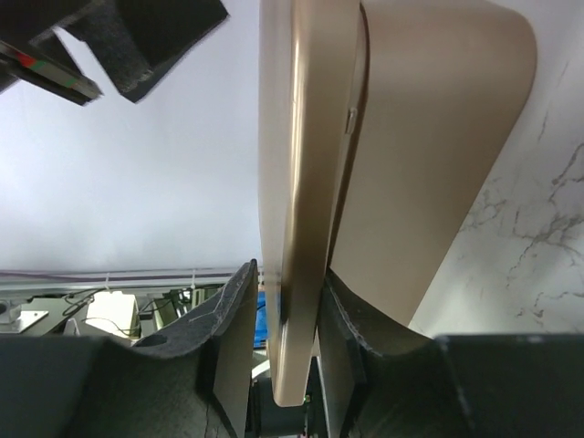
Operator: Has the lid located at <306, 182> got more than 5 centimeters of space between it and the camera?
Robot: Yes
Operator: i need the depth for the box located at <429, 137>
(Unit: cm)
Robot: 11.5
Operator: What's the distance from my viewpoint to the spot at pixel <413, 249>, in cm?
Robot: 15.0
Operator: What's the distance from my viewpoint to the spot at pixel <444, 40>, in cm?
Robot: 10.3
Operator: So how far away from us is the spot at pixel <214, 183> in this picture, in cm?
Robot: 56.3
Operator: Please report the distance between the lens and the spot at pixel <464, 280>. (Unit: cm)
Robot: 14.2
